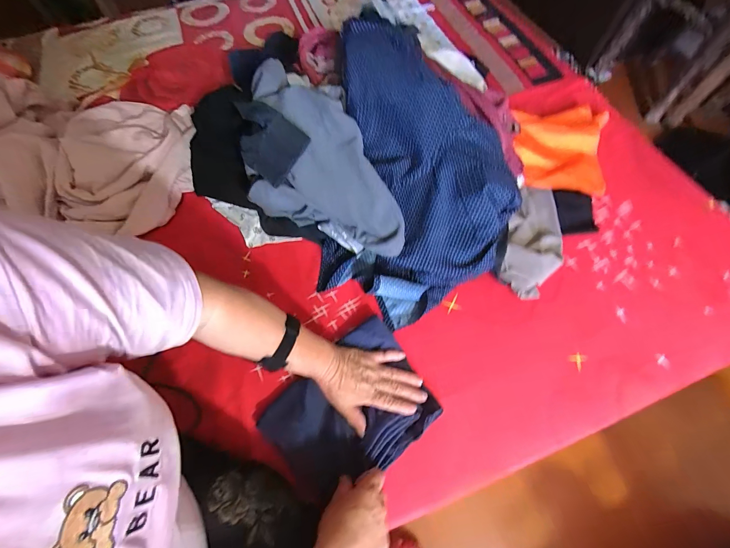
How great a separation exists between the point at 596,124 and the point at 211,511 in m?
1.035

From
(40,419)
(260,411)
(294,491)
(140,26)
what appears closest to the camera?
(40,419)

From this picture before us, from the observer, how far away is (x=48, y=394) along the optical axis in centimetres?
18.7

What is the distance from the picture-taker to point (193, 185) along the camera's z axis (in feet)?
2.169

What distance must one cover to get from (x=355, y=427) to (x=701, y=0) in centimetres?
221.3

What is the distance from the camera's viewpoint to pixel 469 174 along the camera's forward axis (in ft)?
1.764

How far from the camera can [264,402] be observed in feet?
1.675

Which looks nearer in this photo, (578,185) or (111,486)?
(111,486)

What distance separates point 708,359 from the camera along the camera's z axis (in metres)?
0.540

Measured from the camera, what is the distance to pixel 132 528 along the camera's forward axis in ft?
0.708

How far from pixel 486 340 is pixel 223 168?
606mm

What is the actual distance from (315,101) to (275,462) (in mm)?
549

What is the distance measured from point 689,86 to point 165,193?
212.7cm

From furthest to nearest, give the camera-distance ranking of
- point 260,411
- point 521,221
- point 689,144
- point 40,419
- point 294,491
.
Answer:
point 689,144 → point 521,221 → point 260,411 → point 294,491 → point 40,419

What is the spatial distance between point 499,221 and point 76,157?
0.784m

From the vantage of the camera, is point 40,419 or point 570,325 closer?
point 40,419

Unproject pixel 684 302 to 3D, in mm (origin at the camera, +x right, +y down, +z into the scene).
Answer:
(577, 52, 581)

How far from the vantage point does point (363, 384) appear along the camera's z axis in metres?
0.489

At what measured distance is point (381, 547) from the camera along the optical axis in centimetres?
37.8

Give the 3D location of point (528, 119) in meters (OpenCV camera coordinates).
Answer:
(0.377, -0.357, 0.744)

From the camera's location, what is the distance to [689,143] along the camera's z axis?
1.379 metres

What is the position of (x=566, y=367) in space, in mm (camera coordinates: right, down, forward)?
(334, 155, 533)

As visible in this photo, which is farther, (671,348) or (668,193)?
(668,193)
